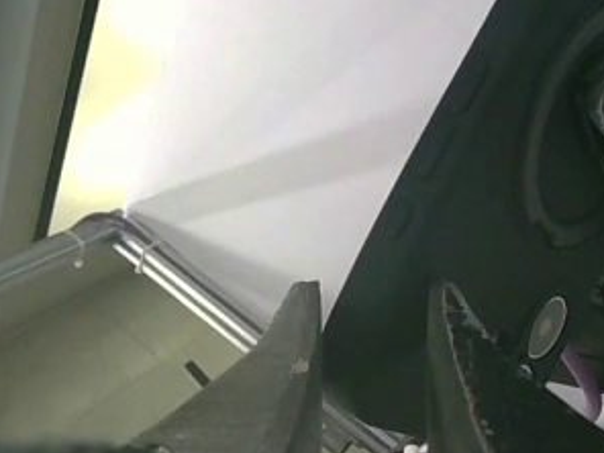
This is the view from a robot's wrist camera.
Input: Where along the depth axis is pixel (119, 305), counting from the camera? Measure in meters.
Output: 3.66 meters.
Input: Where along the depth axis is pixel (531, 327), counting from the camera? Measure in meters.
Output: 0.17 meters.
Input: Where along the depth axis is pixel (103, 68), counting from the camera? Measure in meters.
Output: 2.56 meters.
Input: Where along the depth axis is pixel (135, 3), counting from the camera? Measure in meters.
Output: 2.38 meters.
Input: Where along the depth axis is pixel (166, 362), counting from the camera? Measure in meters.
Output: 3.49 meters.
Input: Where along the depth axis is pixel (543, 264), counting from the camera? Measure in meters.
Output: 0.17 meters.
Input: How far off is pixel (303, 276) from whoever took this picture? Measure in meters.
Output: 0.90 meters.
